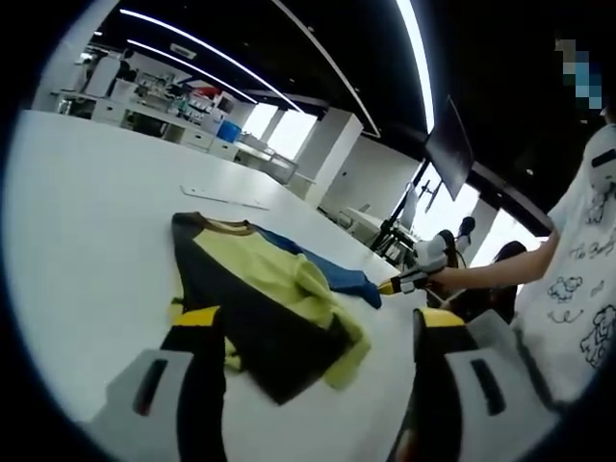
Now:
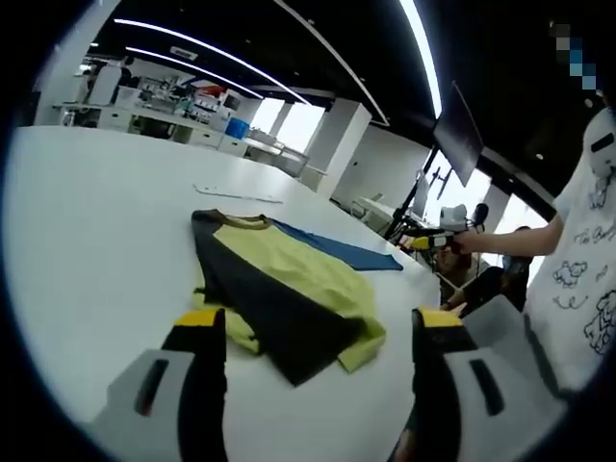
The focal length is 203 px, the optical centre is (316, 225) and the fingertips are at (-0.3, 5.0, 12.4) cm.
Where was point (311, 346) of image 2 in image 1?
[295, 362]
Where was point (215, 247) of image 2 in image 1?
[195, 253]
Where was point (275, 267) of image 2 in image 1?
[256, 276]
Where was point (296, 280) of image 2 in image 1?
[278, 291]
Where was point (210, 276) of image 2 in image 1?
[189, 285]
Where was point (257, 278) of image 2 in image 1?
[237, 288]
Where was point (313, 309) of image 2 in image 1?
[296, 322]
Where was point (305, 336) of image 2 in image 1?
[289, 352]
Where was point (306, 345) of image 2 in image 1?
[290, 361]
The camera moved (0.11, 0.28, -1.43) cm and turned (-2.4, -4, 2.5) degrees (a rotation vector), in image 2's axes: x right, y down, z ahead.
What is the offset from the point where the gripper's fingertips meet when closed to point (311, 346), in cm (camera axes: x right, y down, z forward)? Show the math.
Match in image 1: (295, 362)
Lens distortion: too large to triangulate
Depth ≈ 19.7 cm
Right of the camera ≈ -0.6 cm
Down from the camera ≈ 13.5 cm
Offset = (right, down, depth) − fingertips = (-0.6, 13.5, 19.7) − (-0.3, 5.0, 12.4) = (-0.3, 8.5, 7.3) cm
Between the fingers? no
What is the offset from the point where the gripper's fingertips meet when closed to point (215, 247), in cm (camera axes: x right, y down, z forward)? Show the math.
Match in image 1: (195, 253)
Lens distortion: too large to triangulate
Depth ≈ 26.6 cm
Right of the camera ≈ -14.7 cm
Down from the camera ≈ 3.3 cm
Offset = (right, down, depth) − fingertips = (-14.7, 3.3, 26.6) − (-0.3, 5.0, 12.4) = (-14.4, -1.7, 14.2) cm
Between the fingers? no
